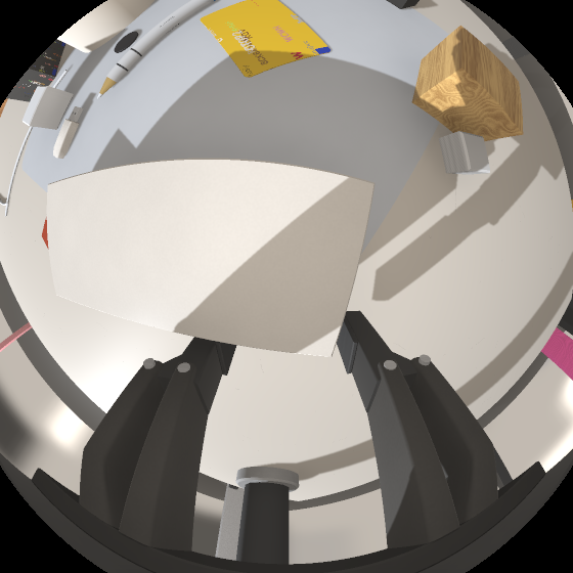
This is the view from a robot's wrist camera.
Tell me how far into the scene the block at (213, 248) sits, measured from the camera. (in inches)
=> 2 inches
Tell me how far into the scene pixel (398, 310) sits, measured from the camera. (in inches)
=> 5 inches
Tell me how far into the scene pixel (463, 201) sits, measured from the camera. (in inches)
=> 4 inches
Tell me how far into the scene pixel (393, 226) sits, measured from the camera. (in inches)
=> 4 inches
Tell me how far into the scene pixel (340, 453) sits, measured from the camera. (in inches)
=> 7 inches
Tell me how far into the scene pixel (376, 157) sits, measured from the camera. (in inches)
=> 4 inches
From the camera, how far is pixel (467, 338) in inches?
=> 5 inches
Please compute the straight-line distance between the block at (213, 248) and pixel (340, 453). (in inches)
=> 10 inches
